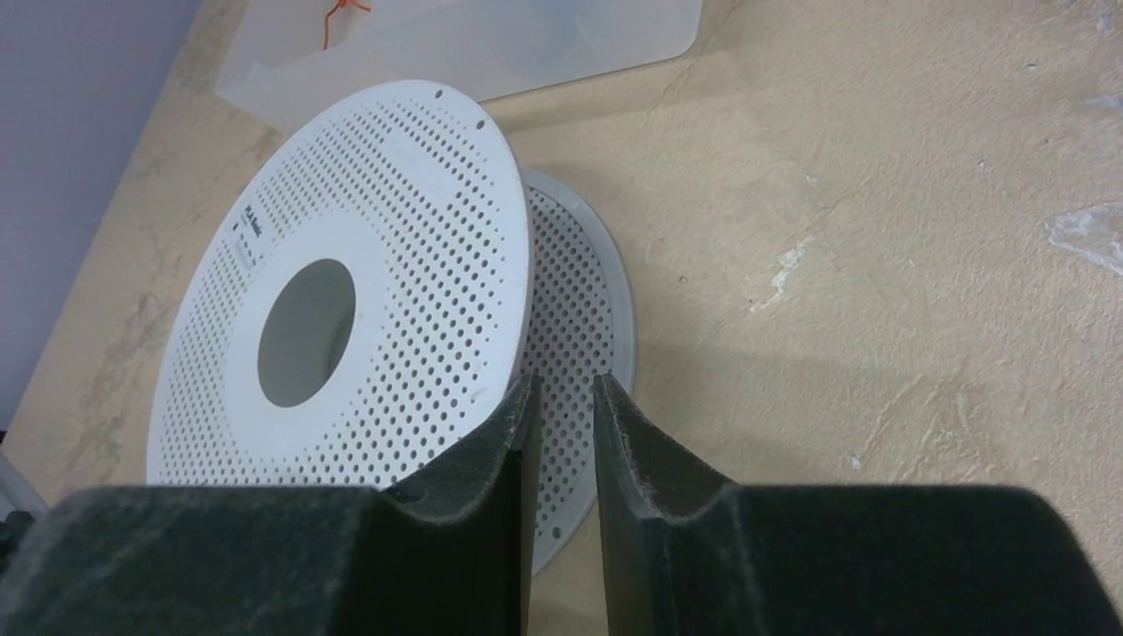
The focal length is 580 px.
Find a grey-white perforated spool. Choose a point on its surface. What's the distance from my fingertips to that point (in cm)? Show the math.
Where the fingertips would meet: pixel (566, 386), depth ~ 15.0 cm
Grey-white perforated spool: pixel (583, 314), depth ~ 21.5 cm
Forward = object depth - fingertip depth = 21.5 - 15.0 = 6.5 cm
Right of the fingertips ~ 0.6 cm
Down from the fingertips ~ -2.0 cm
Total distance = sqrt(forward**2 + right**2 + down**2) = sqrt(6.5**2 + 0.6**2 + (-2.0)**2) = 6.8 cm
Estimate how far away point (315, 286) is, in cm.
21.8
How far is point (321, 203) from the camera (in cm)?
21.8
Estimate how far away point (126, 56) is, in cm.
60.6
